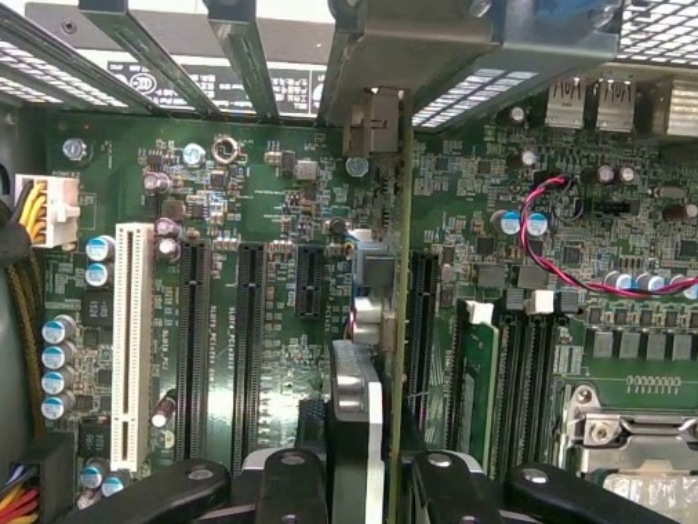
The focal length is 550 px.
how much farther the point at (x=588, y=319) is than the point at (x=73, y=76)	0.079 m
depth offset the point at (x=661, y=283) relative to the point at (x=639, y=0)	0.086 m
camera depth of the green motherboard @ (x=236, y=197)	0.195 m
